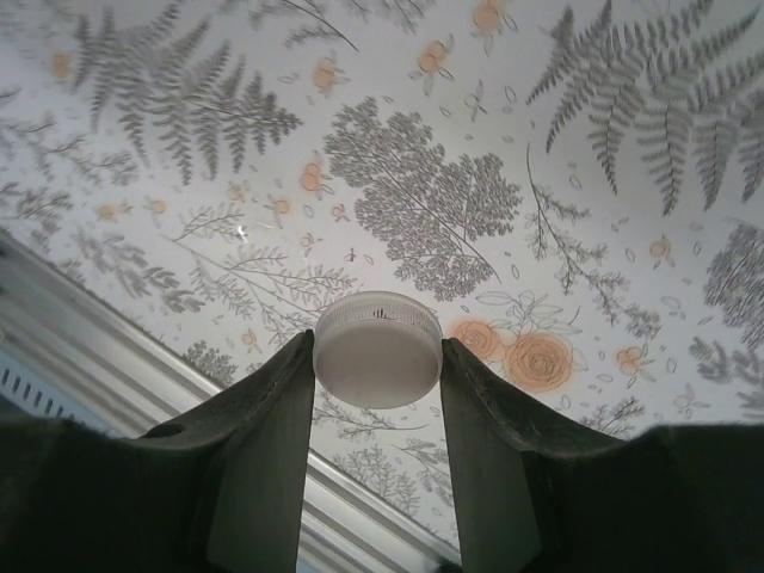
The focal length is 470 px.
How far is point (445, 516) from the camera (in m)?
0.330
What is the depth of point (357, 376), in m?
0.140
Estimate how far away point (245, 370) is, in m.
0.333
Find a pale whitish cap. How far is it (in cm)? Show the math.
Position in the image: (377, 352)
Edges: (375, 408), (379, 291)
Span in the image = √((379 - 375)² + (408 - 291)²) = 117 px
True span ≈ 3.7 cm
Depth = focal length × true span / span in the image = 470 × 3.7 / 117 = 14.9 cm
